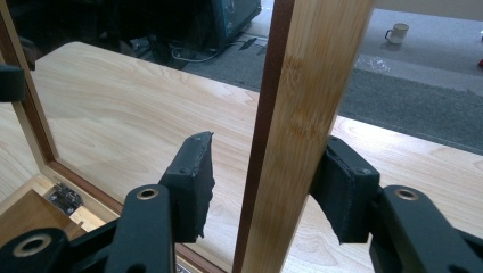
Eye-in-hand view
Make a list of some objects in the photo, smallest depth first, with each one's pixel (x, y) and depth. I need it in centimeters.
clear plastic wrapper: [375, 64]; 146.0 cm
white mug: [395, 35]; 156.9 cm

